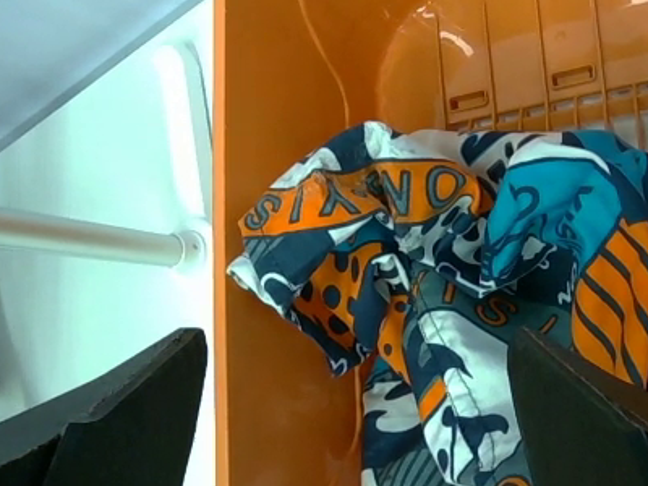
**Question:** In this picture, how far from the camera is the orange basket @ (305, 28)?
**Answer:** Roughly 362 millimetres from the viewpoint.

